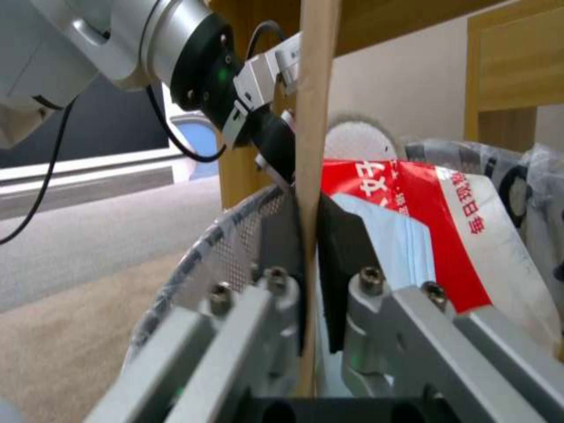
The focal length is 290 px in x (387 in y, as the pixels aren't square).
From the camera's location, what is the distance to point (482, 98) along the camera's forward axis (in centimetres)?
36.5

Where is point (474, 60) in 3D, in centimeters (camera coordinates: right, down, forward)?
(24.9, -14.7, 36.7)

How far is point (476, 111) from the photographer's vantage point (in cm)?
37.3

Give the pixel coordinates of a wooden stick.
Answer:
[312, 116]

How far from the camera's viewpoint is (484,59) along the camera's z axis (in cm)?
35.8

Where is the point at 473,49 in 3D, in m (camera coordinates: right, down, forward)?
(0.246, -0.158, 0.366)

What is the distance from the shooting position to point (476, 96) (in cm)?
37.1

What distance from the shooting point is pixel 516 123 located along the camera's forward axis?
42.6 centimetres

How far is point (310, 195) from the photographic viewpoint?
0.401 feet

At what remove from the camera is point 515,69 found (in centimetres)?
33.6

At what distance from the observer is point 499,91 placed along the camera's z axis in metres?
0.35
